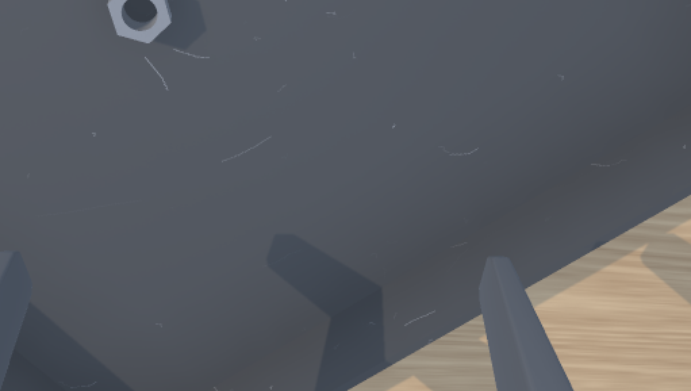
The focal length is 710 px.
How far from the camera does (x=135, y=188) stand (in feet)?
0.63

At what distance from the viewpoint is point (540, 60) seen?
7.68 inches

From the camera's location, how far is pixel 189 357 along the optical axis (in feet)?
0.74

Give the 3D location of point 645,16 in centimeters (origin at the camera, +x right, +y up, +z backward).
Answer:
(8.1, 4.8, -19.5)

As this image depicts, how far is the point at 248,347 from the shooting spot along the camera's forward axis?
22.7 centimetres

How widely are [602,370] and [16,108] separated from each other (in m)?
0.22

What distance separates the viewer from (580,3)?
18.9cm

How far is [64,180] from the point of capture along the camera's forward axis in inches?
7.31

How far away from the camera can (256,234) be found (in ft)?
0.68

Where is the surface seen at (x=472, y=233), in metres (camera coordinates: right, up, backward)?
(0.039, -0.012, -0.221)

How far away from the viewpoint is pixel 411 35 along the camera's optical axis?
18.4 cm
